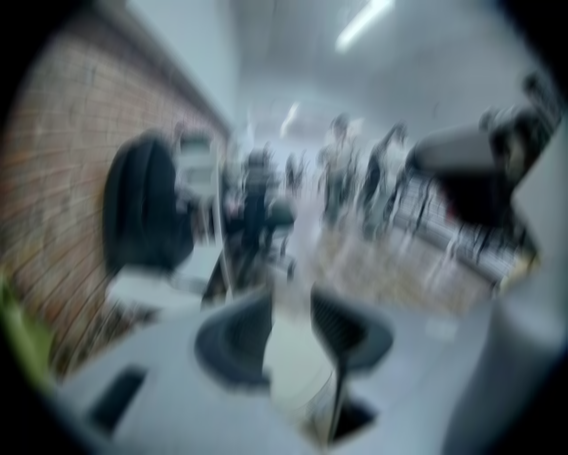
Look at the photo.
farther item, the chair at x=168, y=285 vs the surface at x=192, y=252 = The surface at x=192, y=252
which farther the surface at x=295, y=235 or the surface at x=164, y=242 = The surface at x=295, y=235
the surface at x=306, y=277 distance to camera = 989 millimeters
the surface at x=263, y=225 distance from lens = 765 millimeters
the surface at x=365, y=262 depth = 1158 millimeters
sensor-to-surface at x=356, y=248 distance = 1380 millimeters
